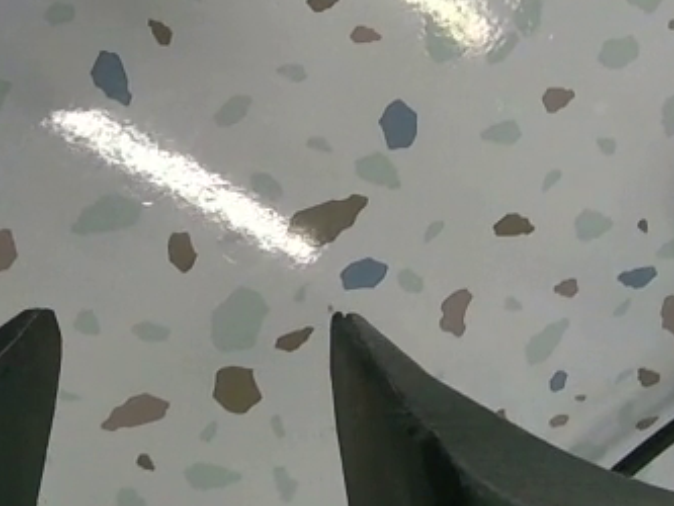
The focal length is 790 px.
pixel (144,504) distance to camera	0.278 metres.
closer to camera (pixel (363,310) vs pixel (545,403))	Pixel (363,310).
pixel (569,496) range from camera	0.071 metres.
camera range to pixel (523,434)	0.095 metres.
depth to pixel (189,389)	0.260 metres.
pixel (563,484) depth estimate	0.076 metres.
